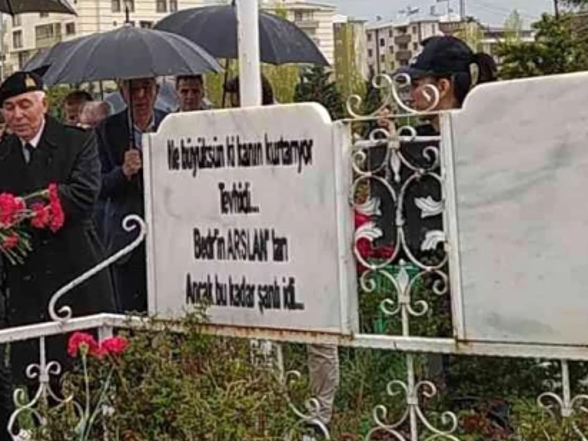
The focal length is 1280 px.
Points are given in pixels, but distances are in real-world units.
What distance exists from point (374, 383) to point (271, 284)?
1667 millimetres

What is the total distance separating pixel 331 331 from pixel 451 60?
1.50 metres

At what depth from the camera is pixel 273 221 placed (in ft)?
12.3

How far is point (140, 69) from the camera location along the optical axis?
260 inches

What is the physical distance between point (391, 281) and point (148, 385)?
3.10ft

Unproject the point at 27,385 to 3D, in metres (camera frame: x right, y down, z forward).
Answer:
(-1.04, 0.65, 4.98)

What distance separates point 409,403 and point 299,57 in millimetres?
4292

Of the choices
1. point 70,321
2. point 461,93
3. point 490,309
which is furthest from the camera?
point 461,93

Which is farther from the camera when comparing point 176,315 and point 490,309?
point 176,315

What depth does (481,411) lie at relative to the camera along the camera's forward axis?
14.4 feet

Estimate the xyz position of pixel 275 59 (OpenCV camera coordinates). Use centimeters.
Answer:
(-11, -93, 746)

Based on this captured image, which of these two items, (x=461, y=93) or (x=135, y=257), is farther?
(x=135, y=257)

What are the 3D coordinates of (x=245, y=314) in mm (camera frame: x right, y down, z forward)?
(-147, 280, 3865)

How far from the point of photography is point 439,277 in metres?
3.63

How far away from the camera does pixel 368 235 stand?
3626 mm

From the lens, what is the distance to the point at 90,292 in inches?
192

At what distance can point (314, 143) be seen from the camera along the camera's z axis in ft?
11.8

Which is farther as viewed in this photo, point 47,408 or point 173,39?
point 173,39

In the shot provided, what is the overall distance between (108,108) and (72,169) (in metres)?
2.69

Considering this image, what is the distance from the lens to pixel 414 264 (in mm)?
3600

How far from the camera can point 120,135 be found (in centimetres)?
622

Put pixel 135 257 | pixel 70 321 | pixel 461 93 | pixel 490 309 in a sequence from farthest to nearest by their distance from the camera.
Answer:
pixel 135 257, pixel 461 93, pixel 70 321, pixel 490 309

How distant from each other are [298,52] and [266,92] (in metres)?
1.63
